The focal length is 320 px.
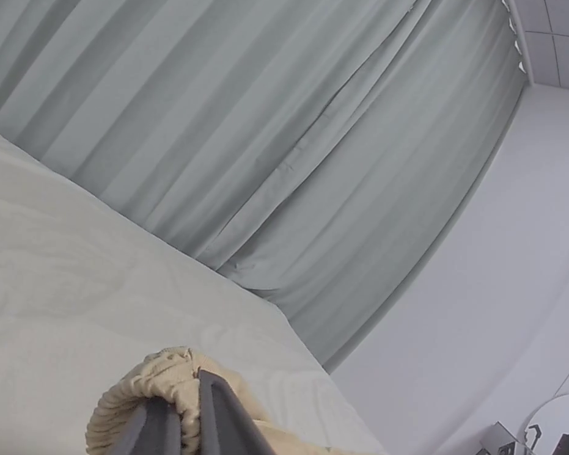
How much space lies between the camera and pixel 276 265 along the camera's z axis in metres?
1.565

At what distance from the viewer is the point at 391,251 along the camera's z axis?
1990mm

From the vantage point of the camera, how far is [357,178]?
1.582 meters

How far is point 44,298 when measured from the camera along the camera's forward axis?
1.284 ft

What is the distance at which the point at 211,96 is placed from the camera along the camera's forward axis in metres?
1.081

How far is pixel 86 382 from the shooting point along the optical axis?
344 millimetres

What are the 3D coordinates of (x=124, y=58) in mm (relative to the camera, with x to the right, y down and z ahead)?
(-483, -551, 844)

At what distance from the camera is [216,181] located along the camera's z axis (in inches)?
49.33

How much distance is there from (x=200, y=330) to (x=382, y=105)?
129.0 cm

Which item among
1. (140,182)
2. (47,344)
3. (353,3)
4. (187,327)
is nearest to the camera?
(47,344)

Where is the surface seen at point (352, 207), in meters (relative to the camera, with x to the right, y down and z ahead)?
(0.348, -0.100, 1.665)

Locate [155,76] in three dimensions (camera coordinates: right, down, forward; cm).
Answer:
(-42.0, -52.8, 95.8)

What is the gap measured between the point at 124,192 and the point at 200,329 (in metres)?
0.614

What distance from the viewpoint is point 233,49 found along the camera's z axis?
1.038 metres

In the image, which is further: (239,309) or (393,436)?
(393,436)

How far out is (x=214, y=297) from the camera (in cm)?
108.3

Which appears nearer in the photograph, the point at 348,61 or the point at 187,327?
the point at 187,327

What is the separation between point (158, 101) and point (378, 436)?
7.589ft

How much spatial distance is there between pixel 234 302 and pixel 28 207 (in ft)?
2.716

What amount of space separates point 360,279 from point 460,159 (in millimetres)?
1004

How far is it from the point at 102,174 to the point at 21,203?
1.561ft

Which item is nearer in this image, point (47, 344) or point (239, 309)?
point (47, 344)

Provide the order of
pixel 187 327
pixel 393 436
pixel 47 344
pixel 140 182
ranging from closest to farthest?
pixel 47 344 → pixel 187 327 → pixel 140 182 → pixel 393 436
